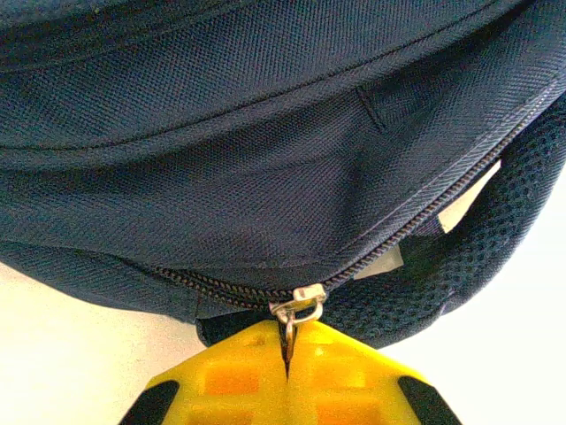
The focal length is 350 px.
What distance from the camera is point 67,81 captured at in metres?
0.073

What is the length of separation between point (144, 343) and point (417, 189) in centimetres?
11.1

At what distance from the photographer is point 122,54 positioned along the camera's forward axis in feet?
0.241

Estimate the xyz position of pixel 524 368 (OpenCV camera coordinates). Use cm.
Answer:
(12.0, 7.9, 17.1)

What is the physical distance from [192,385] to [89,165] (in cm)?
5.2

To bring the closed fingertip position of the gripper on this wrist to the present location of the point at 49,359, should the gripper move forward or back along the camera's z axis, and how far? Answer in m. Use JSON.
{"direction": "forward", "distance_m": 0.027}

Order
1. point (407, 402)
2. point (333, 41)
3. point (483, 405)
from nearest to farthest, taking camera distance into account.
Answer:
1. point (407, 402)
2. point (333, 41)
3. point (483, 405)

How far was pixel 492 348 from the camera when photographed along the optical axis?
169 mm

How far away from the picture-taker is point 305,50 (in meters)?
0.078

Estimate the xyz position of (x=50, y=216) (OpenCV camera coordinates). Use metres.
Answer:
(-0.054, 0.001, 0.079)

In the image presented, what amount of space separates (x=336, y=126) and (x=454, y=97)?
0.031 metres

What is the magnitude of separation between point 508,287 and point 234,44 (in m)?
0.180

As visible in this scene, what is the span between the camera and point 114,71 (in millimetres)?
74

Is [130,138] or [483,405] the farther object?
[483,405]

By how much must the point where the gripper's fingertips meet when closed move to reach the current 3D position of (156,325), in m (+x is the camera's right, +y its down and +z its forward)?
(-0.050, 0.009, 0.039)

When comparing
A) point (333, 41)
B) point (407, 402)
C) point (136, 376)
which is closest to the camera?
point (407, 402)

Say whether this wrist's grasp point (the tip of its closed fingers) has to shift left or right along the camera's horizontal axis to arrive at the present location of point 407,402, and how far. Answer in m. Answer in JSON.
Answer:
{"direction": "right", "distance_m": 0.019}

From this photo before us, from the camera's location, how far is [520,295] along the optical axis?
7.08 inches

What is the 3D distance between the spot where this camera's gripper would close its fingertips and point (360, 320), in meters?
0.024

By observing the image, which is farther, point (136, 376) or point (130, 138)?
point (136, 376)

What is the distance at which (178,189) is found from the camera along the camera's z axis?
8.5 centimetres

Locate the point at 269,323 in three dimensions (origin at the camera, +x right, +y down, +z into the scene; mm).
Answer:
(-4, 29, 89)

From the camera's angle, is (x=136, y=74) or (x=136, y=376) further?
(x=136, y=376)

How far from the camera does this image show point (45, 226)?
0.080 metres

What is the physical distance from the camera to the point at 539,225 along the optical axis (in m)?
0.193

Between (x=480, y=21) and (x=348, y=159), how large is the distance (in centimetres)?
4.6

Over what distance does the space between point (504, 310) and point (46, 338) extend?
0.203 meters
